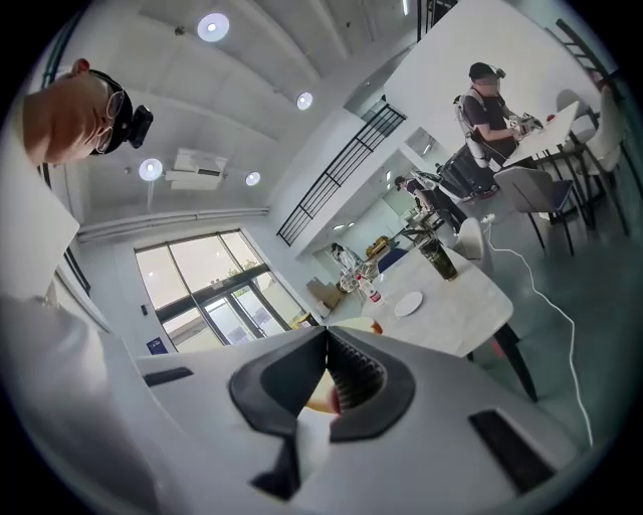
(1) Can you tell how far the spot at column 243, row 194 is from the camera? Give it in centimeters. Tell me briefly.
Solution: About 509 centimeters.
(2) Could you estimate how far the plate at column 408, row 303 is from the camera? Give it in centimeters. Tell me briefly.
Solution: About 65 centimeters.
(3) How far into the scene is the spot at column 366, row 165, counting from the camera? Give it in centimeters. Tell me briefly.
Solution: Approximately 409 centimeters.
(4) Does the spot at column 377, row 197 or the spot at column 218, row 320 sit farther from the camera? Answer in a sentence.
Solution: The spot at column 377, row 197 is deeper.
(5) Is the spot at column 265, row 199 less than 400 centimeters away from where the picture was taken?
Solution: no
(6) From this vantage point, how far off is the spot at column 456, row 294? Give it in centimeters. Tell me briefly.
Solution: 44 centimeters from the camera.
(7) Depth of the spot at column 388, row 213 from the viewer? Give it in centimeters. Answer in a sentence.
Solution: I'd say 594 centimeters.
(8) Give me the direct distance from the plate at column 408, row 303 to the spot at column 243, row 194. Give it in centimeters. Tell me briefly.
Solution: Just about 615 centimeters.
